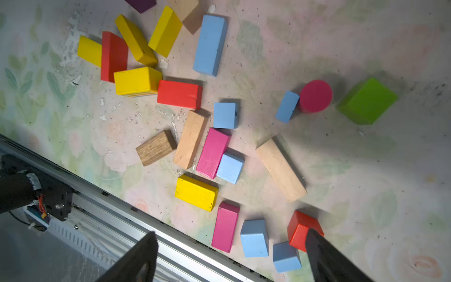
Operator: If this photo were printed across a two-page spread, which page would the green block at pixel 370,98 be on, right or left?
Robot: Right
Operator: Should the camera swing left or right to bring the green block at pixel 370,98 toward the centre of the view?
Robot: Right
